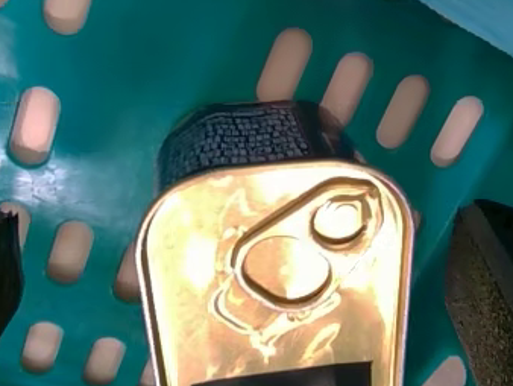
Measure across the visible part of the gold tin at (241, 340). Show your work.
Actual size ~ 5.6 cm
Endpoints: (151, 353), (406, 318)
Size in pixels = sqrt((406 - 151)**2 + (353 - 318)**2) = 257 px
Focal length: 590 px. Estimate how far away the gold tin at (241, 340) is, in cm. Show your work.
Depth = focal length * actual size / size in pixels = 590 * 5.6 / 257 = 12.9 cm
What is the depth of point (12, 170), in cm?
16.0
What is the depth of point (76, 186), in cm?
16.3
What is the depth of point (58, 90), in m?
0.15
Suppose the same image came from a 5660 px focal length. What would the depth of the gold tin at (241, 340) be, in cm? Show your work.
Depth = focal length * actual size / size in pixels = 5660 * 5.6 / 257 = 123.3 cm
